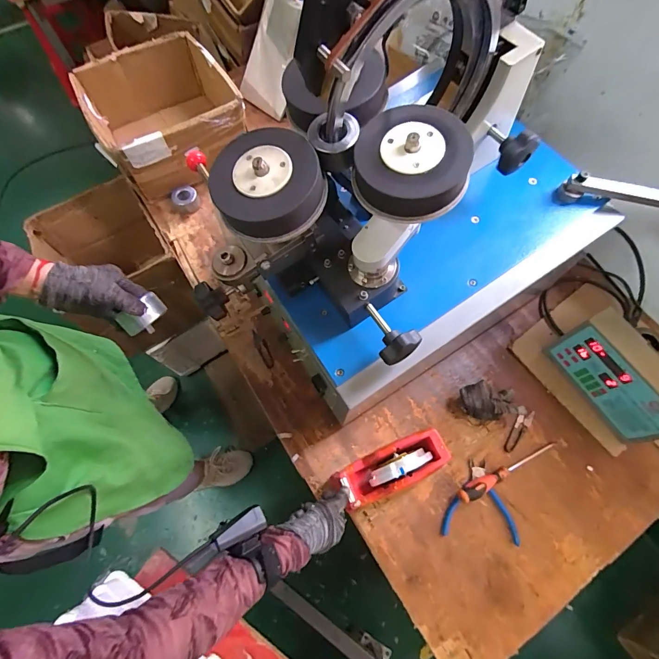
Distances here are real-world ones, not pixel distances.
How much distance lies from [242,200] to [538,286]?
2.264ft

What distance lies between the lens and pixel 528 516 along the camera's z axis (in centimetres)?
64.4

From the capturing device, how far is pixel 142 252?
109.9cm

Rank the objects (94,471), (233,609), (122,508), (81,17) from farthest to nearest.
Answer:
(81,17), (122,508), (94,471), (233,609)

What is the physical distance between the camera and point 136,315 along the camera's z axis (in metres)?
0.494

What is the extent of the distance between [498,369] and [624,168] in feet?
1.481

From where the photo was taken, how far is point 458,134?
0.410m

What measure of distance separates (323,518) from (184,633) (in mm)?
215

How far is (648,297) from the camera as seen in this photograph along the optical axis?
29.58 inches

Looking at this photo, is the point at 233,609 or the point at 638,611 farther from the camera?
the point at 638,611

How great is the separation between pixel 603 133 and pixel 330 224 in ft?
1.941

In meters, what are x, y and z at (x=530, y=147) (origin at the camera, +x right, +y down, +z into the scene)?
(0.296, -0.268, 0.525)

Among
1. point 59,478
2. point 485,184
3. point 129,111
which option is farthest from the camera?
point 129,111

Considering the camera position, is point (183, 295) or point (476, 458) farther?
point (183, 295)

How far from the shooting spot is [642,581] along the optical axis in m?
1.126

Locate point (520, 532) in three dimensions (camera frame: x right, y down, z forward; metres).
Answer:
(0.339, 0.361, 0.635)

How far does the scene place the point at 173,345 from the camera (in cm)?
132.7

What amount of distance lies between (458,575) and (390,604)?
2.155 ft

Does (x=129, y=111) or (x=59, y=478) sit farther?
(x=129, y=111)

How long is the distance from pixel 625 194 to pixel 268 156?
0.568 metres

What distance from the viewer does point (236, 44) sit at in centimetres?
108.1

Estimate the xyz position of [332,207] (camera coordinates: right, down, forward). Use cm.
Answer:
(0.6, -21.0, 61.4)

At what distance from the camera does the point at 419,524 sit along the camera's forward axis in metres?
0.638
